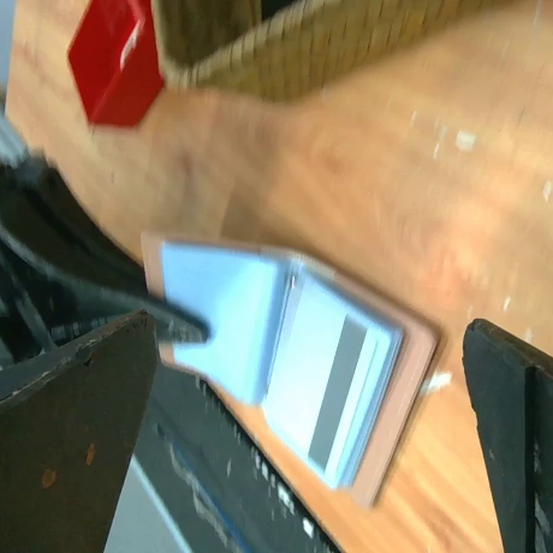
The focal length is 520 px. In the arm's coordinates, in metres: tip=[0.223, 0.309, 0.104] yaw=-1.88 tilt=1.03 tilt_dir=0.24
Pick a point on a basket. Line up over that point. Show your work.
Basket: at (272, 59)
Going straight down, the gripper lands at: (457, 294)
Offset right in the picture: about -0.060 m
Offset up in the picture: about 0.099 m
Picture right, in the arm's axes = (cos(yaw), sin(yaw)) = (cos(-1.88), sin(-1.88)) = (-0.304, -0.953)
Picture up, in the arm's axes = (-sin(yaw), cos(yaw)) = (0.953, -0.304)
Move = offset right * picture right + offset up * picture up = -0.060 * (-0.304, -0.953) + 0.099 * (0.953, -0.304) = (0.113, 0.027) m
Target = tip + move = (0.223, 0.309) + (0.113, 0.027) = (0.336, 0.336) m
Distance to move = sqrt(0.113^2 + 0.027^2) = 0.116 m
Lined up before the move (within 0.02 m)? 0.116 >= 0.02, so no
